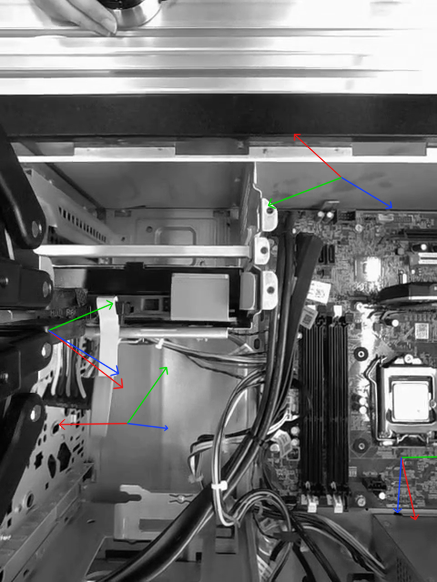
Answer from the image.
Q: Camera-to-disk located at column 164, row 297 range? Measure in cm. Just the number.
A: 16.5
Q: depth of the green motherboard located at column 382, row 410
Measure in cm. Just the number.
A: 28.9
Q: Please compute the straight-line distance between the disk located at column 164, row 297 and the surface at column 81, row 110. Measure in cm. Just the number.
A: 8.7
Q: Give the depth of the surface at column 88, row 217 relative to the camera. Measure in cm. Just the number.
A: 26.0
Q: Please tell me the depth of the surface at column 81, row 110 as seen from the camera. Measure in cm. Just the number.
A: 15.0
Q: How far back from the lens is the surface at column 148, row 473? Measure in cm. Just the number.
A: 30.9
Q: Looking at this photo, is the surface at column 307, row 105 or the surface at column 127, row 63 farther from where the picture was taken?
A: surface at column 127, row 63
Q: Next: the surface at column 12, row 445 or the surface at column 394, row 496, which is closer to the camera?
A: surface at column 12, row 445
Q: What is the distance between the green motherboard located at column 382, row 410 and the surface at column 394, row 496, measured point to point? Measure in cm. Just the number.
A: 7.1
